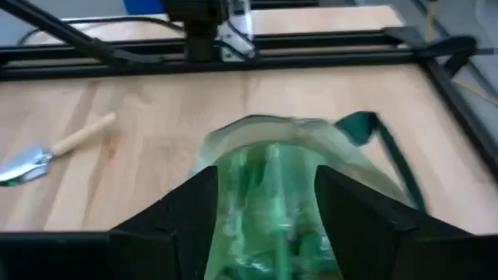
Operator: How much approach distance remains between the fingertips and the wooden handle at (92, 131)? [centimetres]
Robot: 25.1 cm
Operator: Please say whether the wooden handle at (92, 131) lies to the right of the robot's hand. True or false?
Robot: false
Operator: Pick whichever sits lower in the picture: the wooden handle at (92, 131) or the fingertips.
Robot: the fingertips
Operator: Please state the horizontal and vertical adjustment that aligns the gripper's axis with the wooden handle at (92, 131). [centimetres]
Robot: left 21.3 cm; down 7.6 cm
